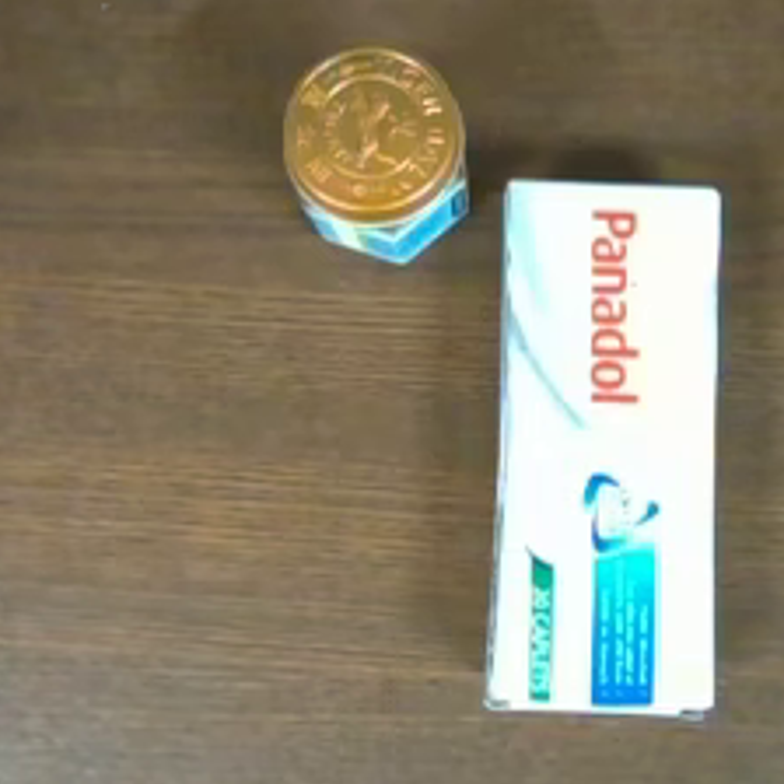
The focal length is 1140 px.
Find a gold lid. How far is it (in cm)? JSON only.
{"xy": [372, 127], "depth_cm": 24.9}
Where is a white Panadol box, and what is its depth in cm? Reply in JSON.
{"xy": [603, 554], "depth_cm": 25.4}
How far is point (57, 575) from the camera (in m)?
0.280
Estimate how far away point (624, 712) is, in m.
0.249
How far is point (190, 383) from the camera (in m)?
0.290
